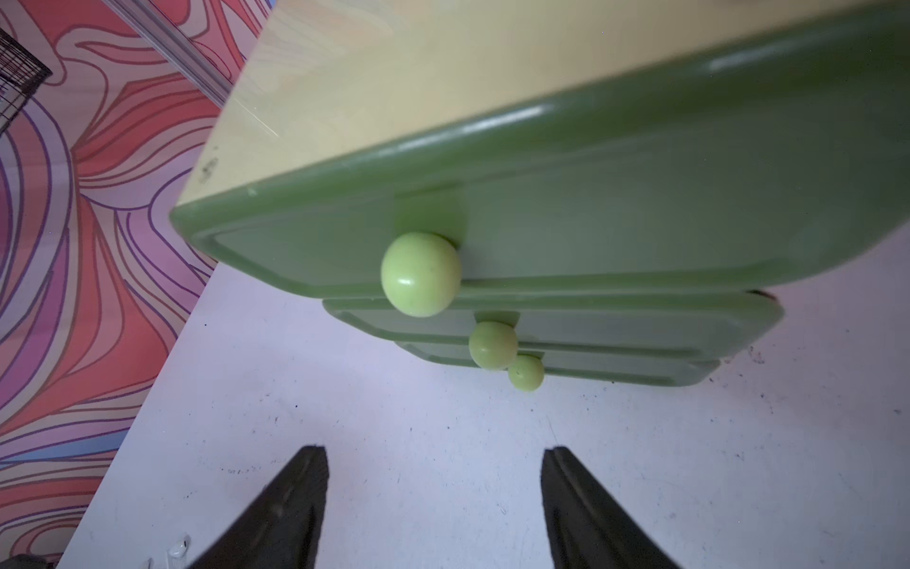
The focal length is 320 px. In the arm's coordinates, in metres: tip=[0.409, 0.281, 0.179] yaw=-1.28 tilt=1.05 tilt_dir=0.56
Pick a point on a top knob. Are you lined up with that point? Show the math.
Top knob: at (420, 274)
Spot straight below the gripper: (541, 476)
Error right in the image ≈ 0.008 m, ignoring height (the point only appears left of the landing spot because of the viewpoint)
Error up in the image ≈ 0.042 m
Image right, in the arm's axes = (cos(yaw), sin(yaw)) = (cos(-1.28), sin(-1.28)) = (0.287, -0.958)
Image up, in the arm's axes = (-sin(yaw), cos(yaw)) = (0.958, 0.287)
Move = error right × image right + error up × image up = 0.008 × (0.287, -0.958) + 0.042 × (0.958, 0.287) = (0.043, 0.004) m
Target = tip + move = (0.409, 0.281) + (0.043, 0.004) = (0.452, 0.285) m
Distance to move = √(0.043² + 0.004²) = 0.043 m
Lined up (within 0.02 m)? 0.043 ≥ 0.02, so no
